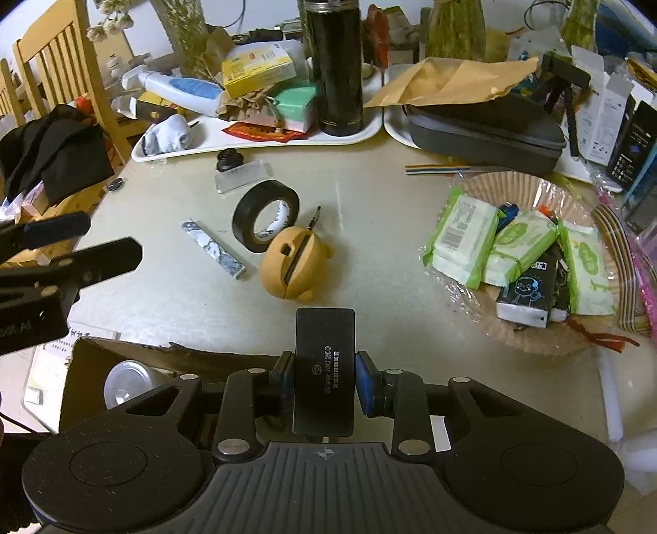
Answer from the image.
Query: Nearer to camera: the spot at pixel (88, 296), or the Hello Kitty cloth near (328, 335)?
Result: not in frame
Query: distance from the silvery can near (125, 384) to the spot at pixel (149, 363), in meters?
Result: 0.043 m
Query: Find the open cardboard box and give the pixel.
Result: (83, 370)
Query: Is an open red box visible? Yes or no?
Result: no
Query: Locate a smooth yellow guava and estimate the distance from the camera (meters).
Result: not in this picture
